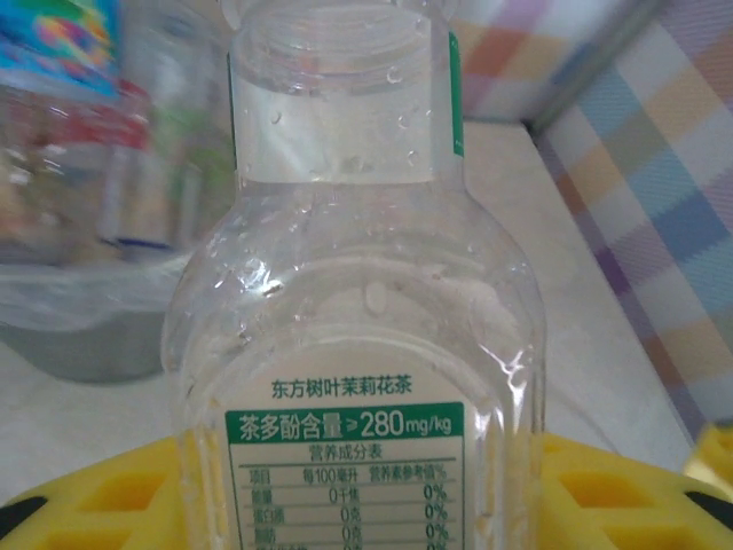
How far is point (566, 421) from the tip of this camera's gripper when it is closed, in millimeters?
599

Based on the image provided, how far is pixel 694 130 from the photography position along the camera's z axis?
0.689 m

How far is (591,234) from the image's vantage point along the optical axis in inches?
33.94

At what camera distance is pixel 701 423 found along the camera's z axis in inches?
28.17

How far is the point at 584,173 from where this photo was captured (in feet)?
2.829

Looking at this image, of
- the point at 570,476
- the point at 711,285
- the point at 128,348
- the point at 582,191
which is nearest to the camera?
the point at 570,476

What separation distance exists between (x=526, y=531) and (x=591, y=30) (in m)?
0.908

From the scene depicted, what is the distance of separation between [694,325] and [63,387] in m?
0.867

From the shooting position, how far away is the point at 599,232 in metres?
0.847

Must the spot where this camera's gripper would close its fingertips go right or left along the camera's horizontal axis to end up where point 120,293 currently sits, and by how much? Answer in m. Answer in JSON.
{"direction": "left", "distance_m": 0.120}

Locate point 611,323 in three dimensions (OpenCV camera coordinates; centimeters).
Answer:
(40.3, 7.6, 71.8)

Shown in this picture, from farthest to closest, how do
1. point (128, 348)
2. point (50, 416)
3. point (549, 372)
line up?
point (549, 372) > point (50, 416) > point (128, 348)

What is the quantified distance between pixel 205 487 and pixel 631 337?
80.4cm

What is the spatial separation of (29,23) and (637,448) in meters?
0.767

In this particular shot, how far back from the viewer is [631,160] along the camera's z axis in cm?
78.0

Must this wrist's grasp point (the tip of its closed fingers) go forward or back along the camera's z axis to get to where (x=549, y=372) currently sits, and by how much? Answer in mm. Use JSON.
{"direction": "forward", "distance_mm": 535}

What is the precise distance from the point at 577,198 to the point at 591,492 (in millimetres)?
921

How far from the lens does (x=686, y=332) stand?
726 millimetres

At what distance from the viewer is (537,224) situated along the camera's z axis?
2.519ft

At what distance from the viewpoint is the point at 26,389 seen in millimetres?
405

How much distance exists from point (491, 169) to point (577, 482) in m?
0.782

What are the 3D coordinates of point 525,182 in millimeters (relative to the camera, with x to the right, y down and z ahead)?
(298, -169, 808)

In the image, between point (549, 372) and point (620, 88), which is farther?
point (620, 88)

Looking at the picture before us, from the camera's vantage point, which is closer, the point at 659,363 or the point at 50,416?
the point at 50,416

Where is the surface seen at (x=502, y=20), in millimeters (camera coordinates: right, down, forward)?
(216, -389, 677)

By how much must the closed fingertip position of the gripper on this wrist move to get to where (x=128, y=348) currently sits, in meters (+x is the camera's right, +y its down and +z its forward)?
(-0.184, 0.022, 0.261)
